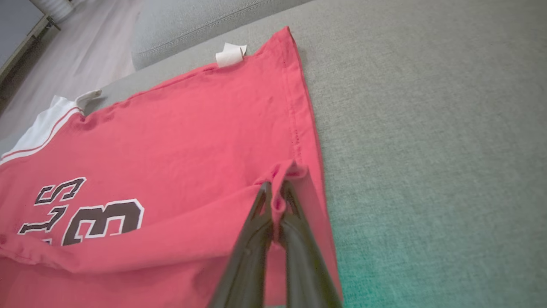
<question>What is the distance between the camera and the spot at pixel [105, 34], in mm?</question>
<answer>1527</answer>
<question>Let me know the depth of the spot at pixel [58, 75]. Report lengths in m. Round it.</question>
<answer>1.45</answer>
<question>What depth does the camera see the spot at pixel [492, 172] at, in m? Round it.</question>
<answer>0.12</answer>
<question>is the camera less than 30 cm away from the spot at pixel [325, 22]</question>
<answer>yes</answer>
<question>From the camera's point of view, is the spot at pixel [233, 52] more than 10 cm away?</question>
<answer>yes</answer>
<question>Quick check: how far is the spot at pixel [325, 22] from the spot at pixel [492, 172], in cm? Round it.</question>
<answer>20</answer>
